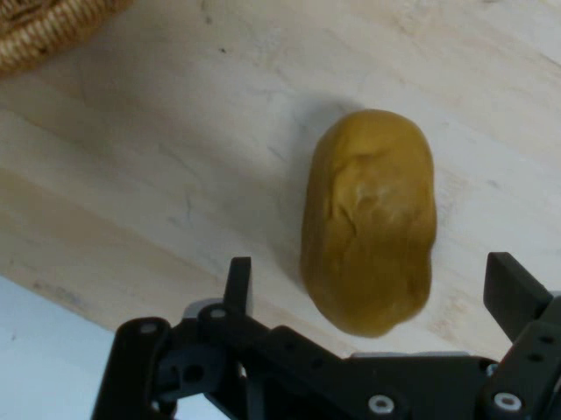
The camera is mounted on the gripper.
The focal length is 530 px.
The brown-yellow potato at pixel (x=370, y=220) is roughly 5.6 centimeters across.
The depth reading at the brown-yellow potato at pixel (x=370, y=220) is 20.2 centimeters.
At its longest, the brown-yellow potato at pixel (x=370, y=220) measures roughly 9.0 centimeters.
